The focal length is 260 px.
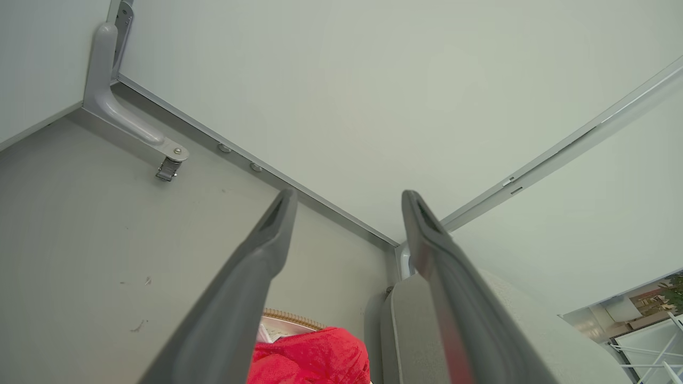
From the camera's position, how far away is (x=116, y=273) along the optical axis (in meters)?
0.434

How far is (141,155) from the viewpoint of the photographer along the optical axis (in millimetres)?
585

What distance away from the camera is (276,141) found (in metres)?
0.684

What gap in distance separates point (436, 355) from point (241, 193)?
0.594 m

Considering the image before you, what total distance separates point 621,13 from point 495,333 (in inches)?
30.13

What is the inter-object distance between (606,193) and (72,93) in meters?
1.352

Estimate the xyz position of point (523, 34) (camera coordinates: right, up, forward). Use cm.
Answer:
(36.7, 30.4, 51.2)

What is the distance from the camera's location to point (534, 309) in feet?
1.990

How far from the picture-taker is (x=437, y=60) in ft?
1.810

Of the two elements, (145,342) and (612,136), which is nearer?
(145,342)

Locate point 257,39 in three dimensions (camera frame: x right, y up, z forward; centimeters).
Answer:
(-17.4, 30.0, 53.2)

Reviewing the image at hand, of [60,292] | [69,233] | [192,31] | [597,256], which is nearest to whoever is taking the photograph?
[60,292]

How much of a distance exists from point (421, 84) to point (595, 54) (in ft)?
1.214

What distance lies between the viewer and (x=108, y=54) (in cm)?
43.0

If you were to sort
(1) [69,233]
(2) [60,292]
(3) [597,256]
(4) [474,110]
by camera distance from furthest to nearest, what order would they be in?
1. (3) [597,256]
2. (4) [474,110]
3. (1) [69,233]
4. (2) [60,292]

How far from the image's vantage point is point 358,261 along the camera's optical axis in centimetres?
85.8

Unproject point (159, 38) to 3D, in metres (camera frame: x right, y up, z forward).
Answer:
(-0.386, 0.308, 0.532)

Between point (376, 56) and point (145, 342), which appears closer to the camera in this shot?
point (145, 342)

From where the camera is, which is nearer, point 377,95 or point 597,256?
point 377,95

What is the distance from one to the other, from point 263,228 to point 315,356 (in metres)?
0.455

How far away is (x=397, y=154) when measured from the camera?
0.703 metres

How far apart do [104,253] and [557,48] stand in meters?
0.961

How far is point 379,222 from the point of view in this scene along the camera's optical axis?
0.869 metres
